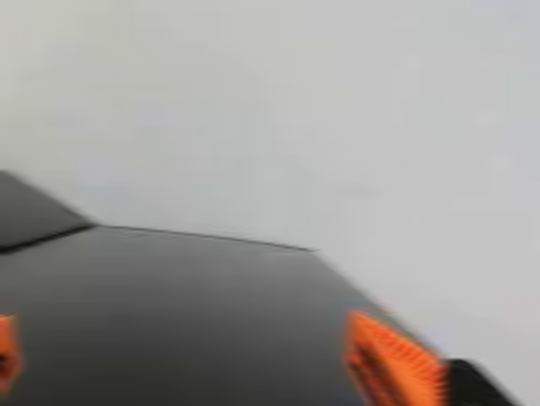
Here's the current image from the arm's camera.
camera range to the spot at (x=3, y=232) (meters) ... 0.536
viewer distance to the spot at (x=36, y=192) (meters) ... 0.831
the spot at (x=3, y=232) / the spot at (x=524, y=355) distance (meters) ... 1.030
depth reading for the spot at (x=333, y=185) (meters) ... 0.925
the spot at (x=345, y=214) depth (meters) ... 0.930
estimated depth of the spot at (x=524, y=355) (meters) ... 0.976
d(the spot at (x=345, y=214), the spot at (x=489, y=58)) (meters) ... 0.404
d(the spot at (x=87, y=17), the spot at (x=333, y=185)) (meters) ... 0.621
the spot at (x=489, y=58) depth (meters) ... 0.946
